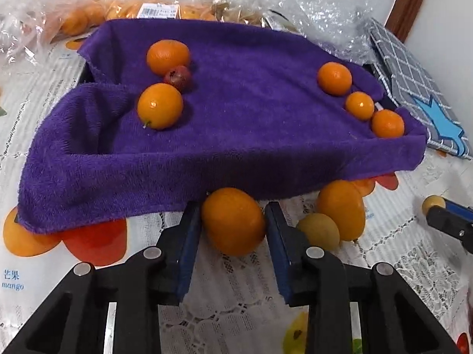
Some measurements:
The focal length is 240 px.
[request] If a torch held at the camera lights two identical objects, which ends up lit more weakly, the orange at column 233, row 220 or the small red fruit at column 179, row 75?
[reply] the small red fruit
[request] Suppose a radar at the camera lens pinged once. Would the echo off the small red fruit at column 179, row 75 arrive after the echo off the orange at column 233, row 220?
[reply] yes
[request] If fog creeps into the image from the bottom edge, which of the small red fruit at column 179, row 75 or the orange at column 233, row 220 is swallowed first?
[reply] the orange
